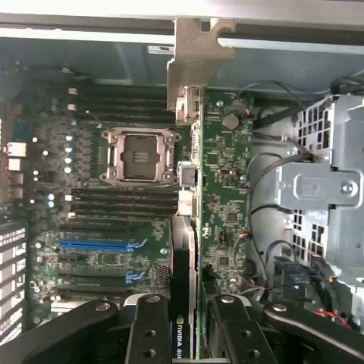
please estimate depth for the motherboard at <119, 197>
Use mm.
383 millimeters.
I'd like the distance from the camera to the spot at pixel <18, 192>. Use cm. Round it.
37 centimeters, roughly.
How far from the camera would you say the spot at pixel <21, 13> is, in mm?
It's about 235 millimeters away.
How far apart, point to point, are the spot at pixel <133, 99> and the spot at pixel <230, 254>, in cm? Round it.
Around 24 centimeters, point to point.
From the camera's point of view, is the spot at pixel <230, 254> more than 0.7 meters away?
no
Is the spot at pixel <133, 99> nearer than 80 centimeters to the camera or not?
yes
